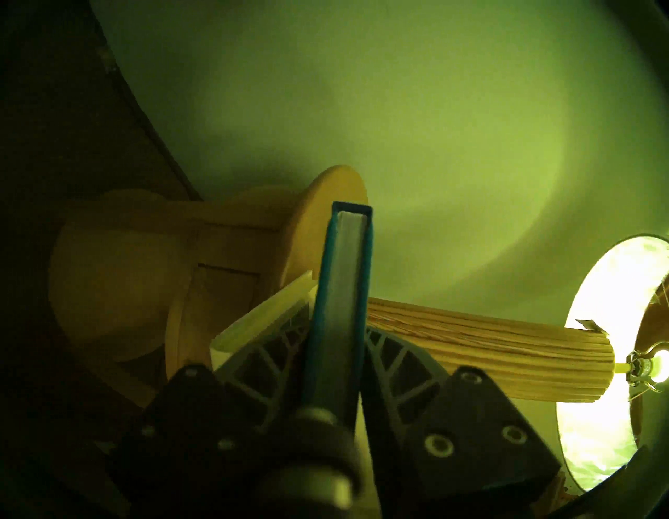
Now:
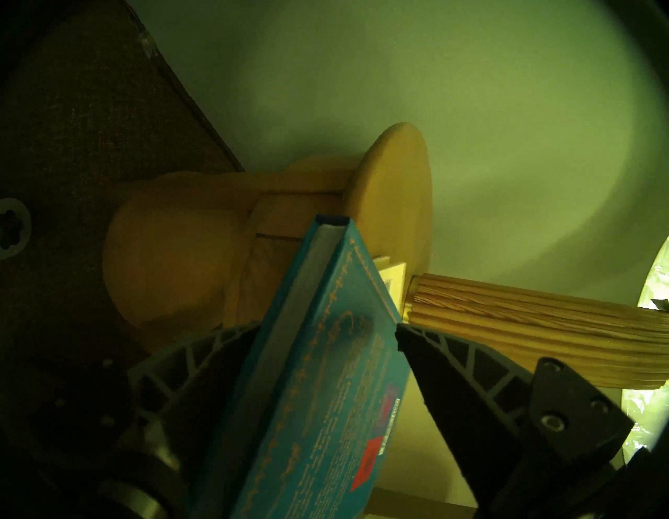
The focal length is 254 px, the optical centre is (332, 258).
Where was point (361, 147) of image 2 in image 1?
[308, 174]
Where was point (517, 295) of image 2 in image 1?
[439, 317]
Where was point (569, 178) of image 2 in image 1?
[496, 209]
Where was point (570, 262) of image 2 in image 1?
[500, 282]
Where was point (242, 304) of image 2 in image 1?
[183, 329]
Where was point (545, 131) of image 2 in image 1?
[473, 168]
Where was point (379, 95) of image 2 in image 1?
[325, 130]
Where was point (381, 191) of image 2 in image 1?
[312, 230]
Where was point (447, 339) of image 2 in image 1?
on the gripper
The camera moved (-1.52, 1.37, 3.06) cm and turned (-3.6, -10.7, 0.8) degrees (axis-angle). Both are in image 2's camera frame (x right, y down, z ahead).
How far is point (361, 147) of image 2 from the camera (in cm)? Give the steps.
Match in image 1: (308, 174)
Lens distortion: small
Without the rotation = (308, 174) rotated by (3.6, 10.7, -0.8) degrees = (354, 156)
Disparity in y = 156 - 147 = 9 px, too small to triangulate
Depth: about 59.5 cm
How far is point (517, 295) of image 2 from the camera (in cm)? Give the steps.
Match in image 1: (439, 317)
Lens distortion: too large to triangulate
Depth: about 31.3 cm
